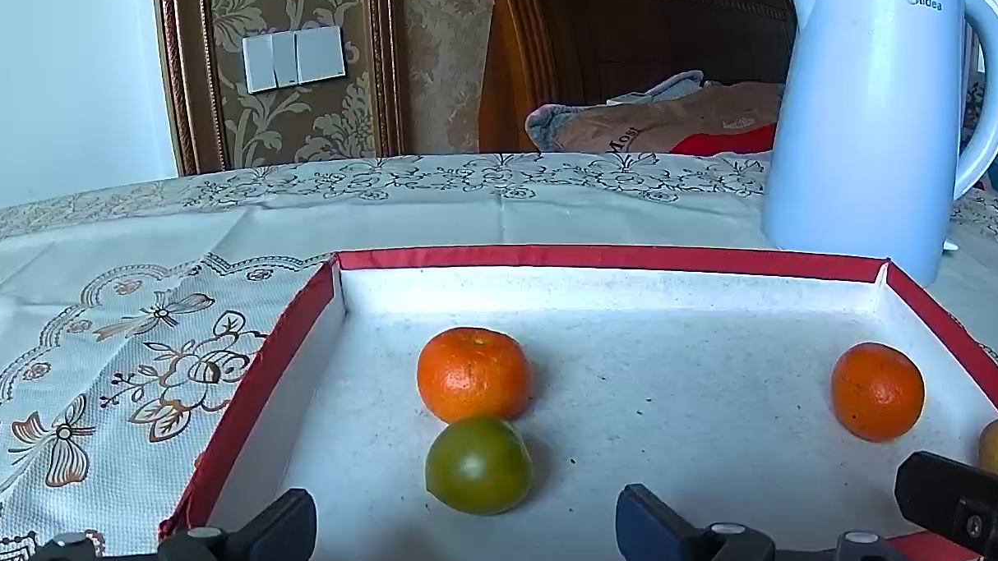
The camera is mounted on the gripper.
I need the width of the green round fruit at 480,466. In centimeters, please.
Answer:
roughly 3 centimeters
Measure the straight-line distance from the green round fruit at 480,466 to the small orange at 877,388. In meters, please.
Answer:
roughly 0.16 meters
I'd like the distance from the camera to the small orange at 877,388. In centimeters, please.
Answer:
roughly 20 centimeters
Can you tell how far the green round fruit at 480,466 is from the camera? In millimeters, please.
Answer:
roughly 189 millimeters
